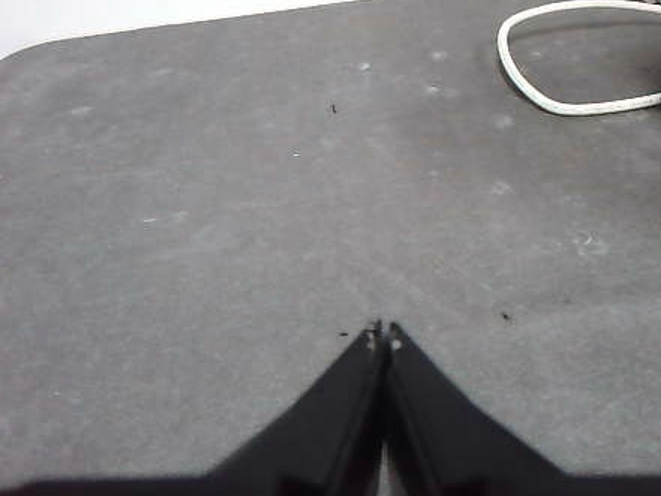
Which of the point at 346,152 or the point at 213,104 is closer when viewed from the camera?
the point at 346,152

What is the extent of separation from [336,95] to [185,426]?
12.59 inches

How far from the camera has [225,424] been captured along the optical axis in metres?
0.283

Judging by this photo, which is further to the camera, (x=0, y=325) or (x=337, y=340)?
(x=0, y=325)

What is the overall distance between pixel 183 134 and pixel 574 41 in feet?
1.081

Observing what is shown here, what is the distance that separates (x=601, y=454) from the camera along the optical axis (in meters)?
0.241

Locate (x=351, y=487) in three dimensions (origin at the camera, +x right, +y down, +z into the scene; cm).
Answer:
(0.3, 3.1, 9.2)

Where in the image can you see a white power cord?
(570, 110)

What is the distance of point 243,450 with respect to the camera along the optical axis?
0.087 metres

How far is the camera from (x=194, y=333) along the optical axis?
33.0cm

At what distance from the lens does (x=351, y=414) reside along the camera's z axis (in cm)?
9.5

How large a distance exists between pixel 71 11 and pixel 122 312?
0.511m

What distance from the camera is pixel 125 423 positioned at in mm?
293

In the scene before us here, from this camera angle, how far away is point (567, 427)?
0.826ft

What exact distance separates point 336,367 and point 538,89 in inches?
16.94

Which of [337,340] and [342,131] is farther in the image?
[342,131]

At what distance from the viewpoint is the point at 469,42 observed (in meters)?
0.584

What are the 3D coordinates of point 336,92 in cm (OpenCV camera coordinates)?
(0.5, -12.5, 53.8)
